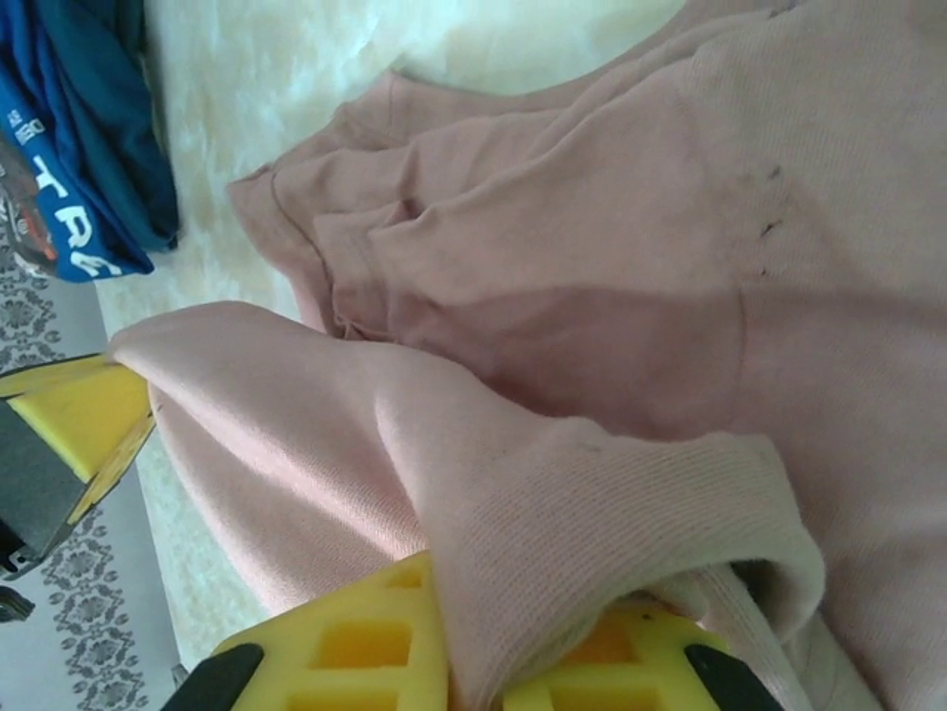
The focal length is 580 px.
> Compute the x-y correction (end-effector frame, no approach) needed to point the gripper at the pink t-shirt @ (x=594, y=296).
(a) right 3.1cm; down 2.1cm
(b) right 3.1cm; up 2.1cm
(c) left 3.1cm; up 2.1cm
(d) left 3.1cm; down 2.1cm
b
